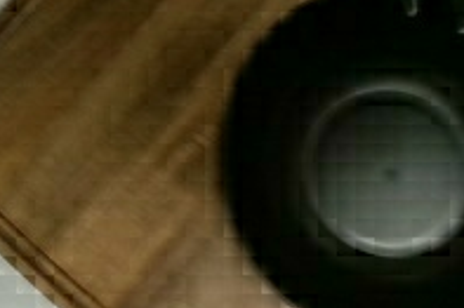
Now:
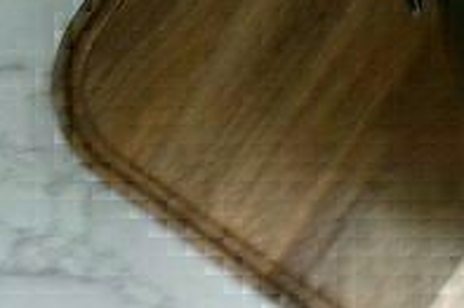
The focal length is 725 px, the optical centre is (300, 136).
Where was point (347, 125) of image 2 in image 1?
[191, 188]
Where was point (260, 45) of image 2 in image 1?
[121, 106]
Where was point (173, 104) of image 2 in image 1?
[34, 151]
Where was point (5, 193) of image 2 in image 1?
out of view
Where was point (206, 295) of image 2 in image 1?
out of view
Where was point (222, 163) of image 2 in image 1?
[72, 210]
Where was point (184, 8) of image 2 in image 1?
[57, 64]
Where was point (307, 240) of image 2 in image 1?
[140, 291]
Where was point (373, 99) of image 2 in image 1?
[217, 167]
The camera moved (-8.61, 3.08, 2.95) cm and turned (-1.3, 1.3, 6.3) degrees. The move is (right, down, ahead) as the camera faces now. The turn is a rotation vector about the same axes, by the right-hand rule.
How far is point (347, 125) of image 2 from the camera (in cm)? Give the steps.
Match in image 1: (191, 188)
Lens distortion: small
Corrected for the turn = (191, 188) rotated by (1.3, -1.3, -6.3) degrees = (180, 184)
Parallax in x = 180 - 347 = -167 px
Pixels from centre = 180 - 300 = -120 px
Depth = (focal length * move right - pixels from centre * move ahead) / parallax = (725 * (-8.61) - (-120) * 2.95) / (-167) = (-6242.25 - (-354)) / (-167) = -5888.25 / (-167) = 35.3 cm
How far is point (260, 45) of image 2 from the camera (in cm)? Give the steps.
Match in image 1: (121, 106)
Lens distortion: small
Corrected for the turn = (121, 106) rotated by (1.3, -1.3, -6.3) degrees = (100, 110)
Parallax in x = 100 - 260 = -160 px
Pixels from centre = 100 - 300 = -200 px
Depth = (focal length * move right - pixels from centre * move ahead) / parallax = (725 * (-8.61) - (-200) * 2.95) / (-160) = (-6242.25 - (-590)) / (-160) = -5652.25 / (-160) = 35.3 cm
